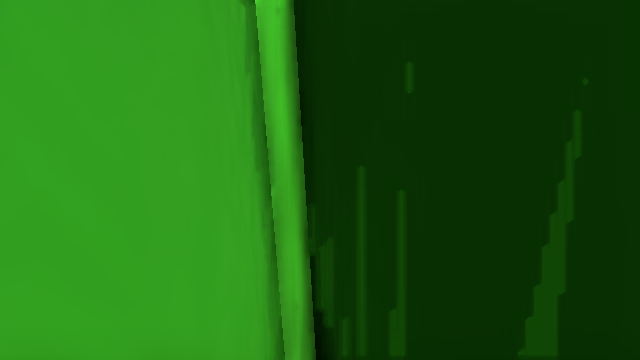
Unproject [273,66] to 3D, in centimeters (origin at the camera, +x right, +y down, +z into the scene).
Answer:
(-12.6, -30.9, 80.1)

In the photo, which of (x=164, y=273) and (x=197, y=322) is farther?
(x=197, y=322)

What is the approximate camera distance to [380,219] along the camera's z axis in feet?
0.587

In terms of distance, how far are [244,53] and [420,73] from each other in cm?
36.2

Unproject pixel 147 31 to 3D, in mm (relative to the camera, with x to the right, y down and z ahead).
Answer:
(-61, -53, 105)

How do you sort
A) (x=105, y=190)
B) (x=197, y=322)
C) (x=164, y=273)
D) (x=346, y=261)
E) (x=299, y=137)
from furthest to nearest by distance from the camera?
(x=299, y=137) → (x=346, y=261) → (x=197, y=322) → (x=164, y=273) → (x=105, y=190)

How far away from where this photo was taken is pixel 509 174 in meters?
0.073

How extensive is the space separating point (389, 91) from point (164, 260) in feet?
0.408

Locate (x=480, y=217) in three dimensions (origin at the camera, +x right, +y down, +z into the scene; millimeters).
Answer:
(47, 11, 85)

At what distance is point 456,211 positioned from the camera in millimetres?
97

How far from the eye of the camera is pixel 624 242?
0.049 m

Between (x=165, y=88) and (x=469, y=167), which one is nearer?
(x=469, y=167)

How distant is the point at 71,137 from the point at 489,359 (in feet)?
0.401

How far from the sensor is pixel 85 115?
0.068 meters

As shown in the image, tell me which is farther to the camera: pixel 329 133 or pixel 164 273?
pixel 329 133

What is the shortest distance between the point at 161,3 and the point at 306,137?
0.572 metres

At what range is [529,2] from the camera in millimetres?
64

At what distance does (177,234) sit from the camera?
119mm

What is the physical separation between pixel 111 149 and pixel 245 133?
29.0cm

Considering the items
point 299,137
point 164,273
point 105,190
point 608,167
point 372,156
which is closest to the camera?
point 608,167

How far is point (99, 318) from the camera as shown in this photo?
0.222 ft

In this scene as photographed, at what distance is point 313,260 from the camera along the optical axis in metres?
0.757

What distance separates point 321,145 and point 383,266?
273mm
